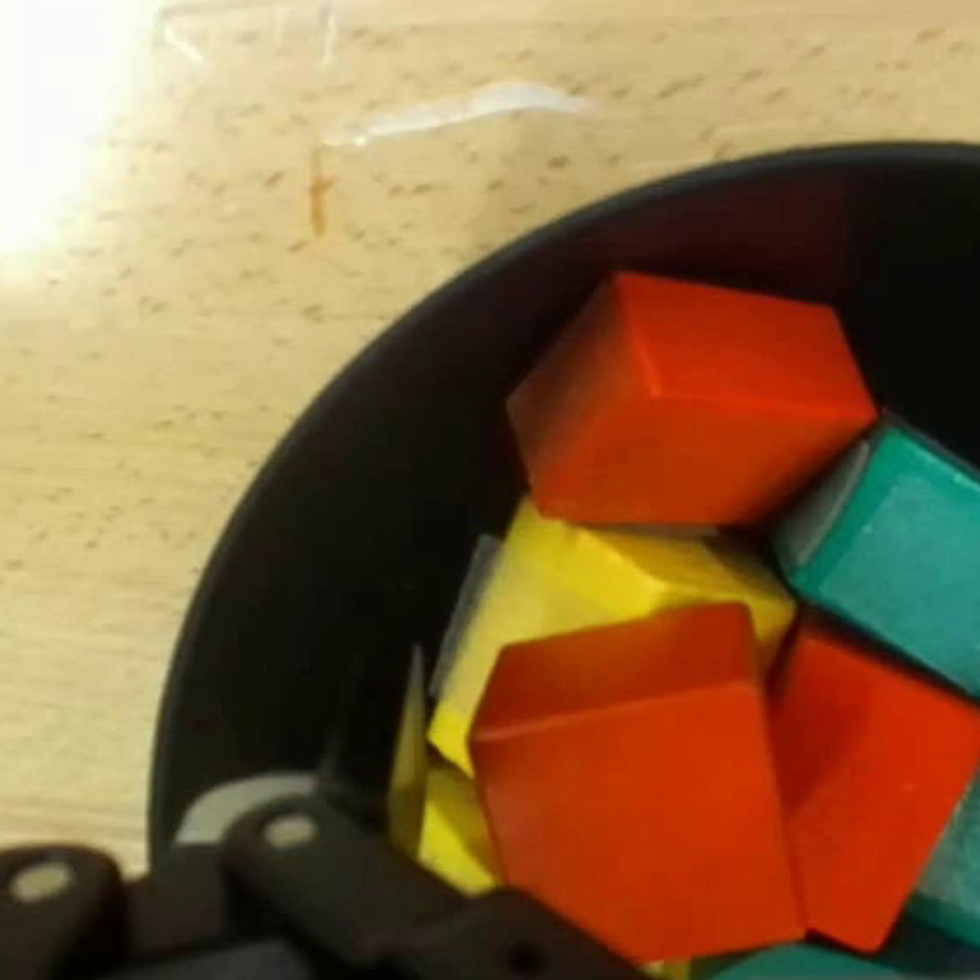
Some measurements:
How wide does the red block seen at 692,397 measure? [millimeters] 30 millimeters.
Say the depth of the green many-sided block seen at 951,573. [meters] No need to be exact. 0.16 meters.
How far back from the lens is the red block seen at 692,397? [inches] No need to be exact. 6 inches.
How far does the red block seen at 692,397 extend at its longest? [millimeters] 44 millimeters.
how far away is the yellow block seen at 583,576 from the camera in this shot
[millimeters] 162 millimeters.
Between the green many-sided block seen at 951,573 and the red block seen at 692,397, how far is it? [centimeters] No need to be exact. 4 centimeters.
